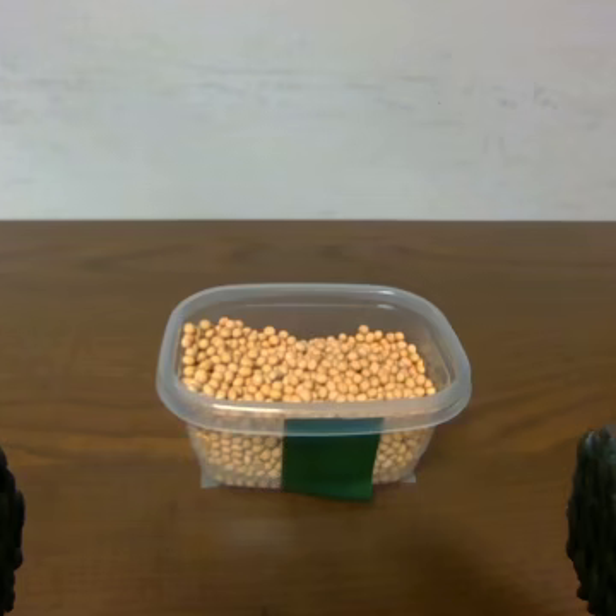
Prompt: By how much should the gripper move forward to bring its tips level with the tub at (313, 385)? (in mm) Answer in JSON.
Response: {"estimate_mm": 179}

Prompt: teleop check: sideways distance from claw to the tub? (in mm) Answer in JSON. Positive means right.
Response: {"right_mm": 16}

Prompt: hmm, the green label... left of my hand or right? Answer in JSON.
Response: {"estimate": "right"}

